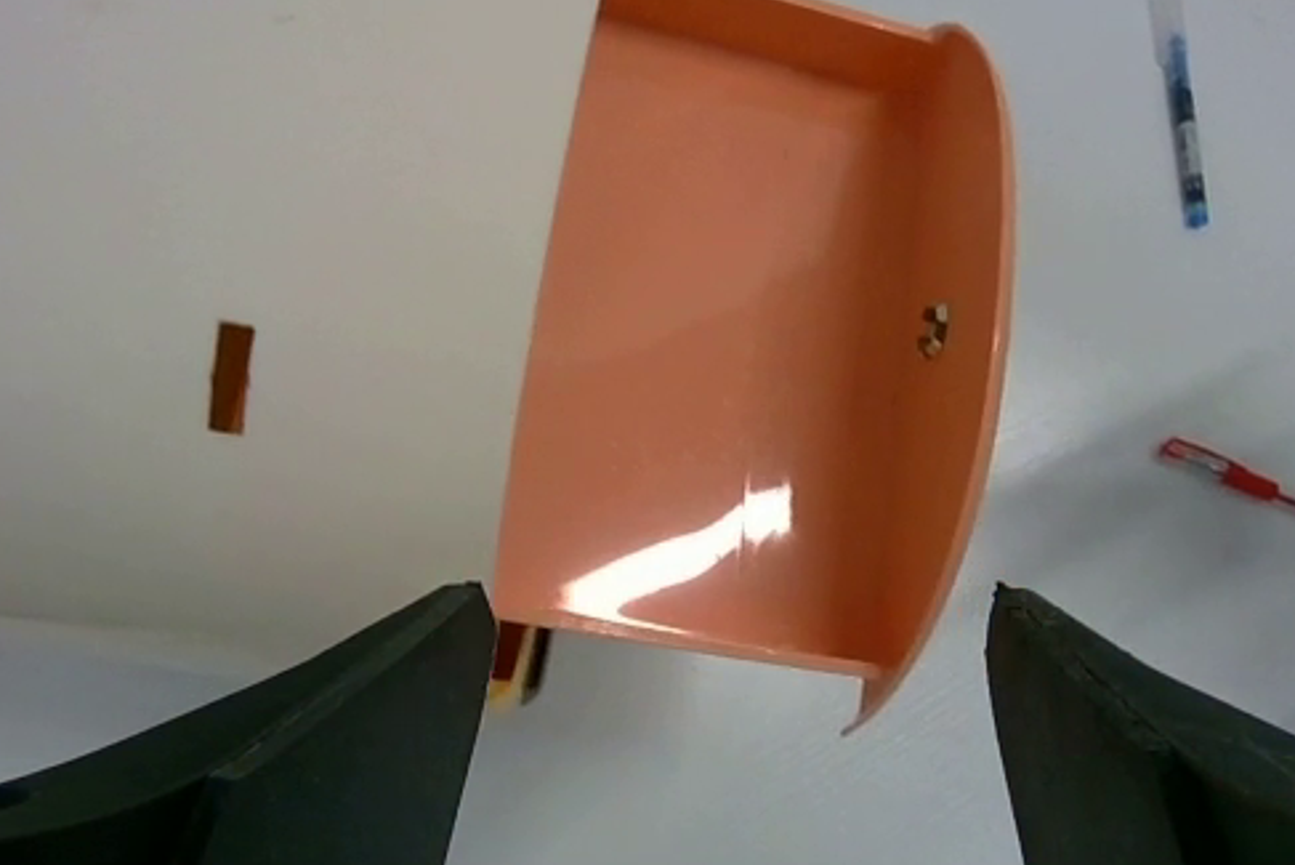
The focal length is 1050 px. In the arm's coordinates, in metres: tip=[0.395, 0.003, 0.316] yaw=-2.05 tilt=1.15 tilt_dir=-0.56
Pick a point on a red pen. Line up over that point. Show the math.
Red pen: pixel (1181, 453)
Going straight down, the gripper lands at: (627, 718)
Error right in the picture ≈ 0.273 m
Error up in the picture ≈ 0.129 m
Picture right, in the arm's axes = (cos(yaw), sin(yaw)) = (cos(-2.05), sin(-2.05)) = (-0.461, -0.887)
Picture up, in the arm's axes = (-sin(yaw), cos(yaw)) = (0.887, -0.461)
Move = error right * picture right + error up * picture up = 0.273 * (-0.461, -0.887) + 0.129 * (0.887, -0.461) = (-0.011, -0.302) m
New position = tip + move = (0.395, 0.003) + (-0.011, -0.302) = (0.384, -0.299) m
Distance to move = sqrt((-0.011)^2 + (-0.302)^2) = 0.302 m
Lined up already (within 0.02 m)? 0.302 >= 0.02, so no
